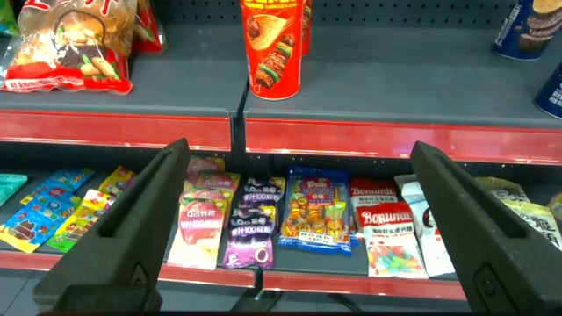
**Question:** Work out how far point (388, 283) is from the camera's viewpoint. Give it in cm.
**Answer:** roughly 61.9 centimetres

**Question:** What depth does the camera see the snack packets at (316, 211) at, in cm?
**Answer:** roughly 68.8 centimetres

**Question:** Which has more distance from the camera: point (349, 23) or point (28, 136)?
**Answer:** point (349, 23)

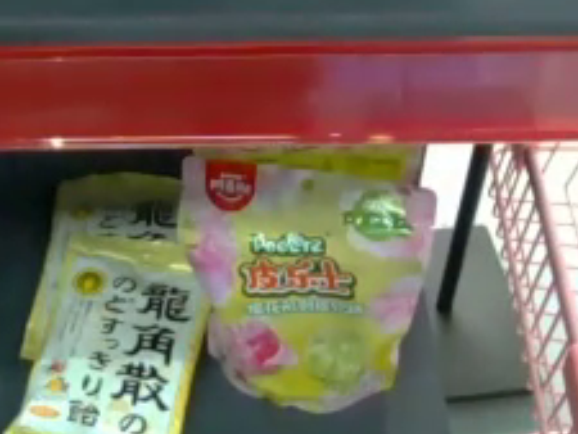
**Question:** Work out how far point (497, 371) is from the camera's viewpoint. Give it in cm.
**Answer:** roughly 123.5 centimetres

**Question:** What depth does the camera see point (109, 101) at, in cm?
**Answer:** roughly 30.7 centimetres

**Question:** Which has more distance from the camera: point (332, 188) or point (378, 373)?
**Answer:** point (378, 373)

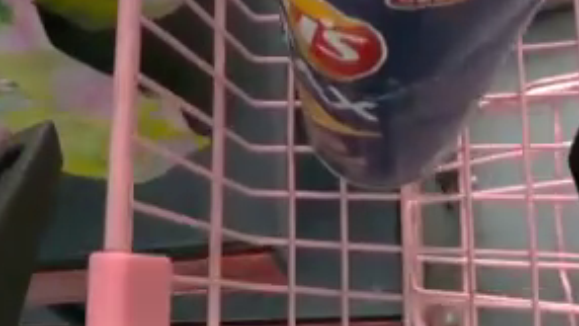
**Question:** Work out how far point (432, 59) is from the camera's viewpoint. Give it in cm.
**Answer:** roughly 12.3 centimetres

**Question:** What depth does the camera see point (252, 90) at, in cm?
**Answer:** roughly 42.9 centimetres

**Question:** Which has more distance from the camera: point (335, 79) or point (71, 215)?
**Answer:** point (71, 215)

